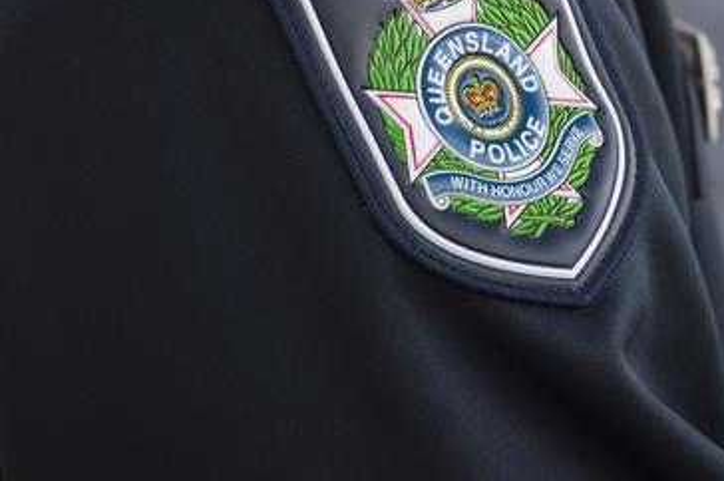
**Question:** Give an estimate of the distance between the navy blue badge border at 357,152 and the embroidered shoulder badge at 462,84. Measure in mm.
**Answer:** The actual distance between the navy blue badge border at 357,152 and the embroidered shoulder badge at 462,84 is close to 28 millimetres.

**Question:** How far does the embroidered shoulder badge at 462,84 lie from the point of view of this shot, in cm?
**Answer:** Relative to the camera, the embroidered shoulder badge at 462,84 sits at a depth of 64.8 centimetres.

